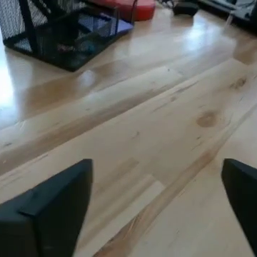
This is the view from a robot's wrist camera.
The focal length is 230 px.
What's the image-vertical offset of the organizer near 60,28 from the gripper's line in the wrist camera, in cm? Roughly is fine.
8 up
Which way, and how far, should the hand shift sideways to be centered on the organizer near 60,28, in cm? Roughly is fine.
12 to the left
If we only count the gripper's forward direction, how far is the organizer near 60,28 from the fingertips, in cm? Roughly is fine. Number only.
24
